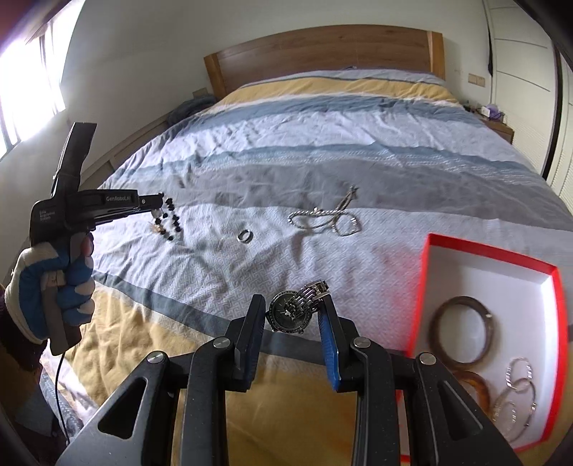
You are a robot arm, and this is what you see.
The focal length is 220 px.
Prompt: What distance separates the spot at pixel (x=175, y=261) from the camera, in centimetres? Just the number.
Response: 28.6

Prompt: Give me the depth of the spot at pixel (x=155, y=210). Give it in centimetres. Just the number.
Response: 24.3

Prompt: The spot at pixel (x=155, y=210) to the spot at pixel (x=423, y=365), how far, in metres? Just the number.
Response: 0.301

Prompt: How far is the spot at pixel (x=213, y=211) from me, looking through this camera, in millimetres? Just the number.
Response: 351

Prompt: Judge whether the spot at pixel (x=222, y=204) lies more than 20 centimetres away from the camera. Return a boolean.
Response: True

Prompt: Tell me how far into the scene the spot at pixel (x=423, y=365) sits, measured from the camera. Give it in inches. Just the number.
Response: 2.4

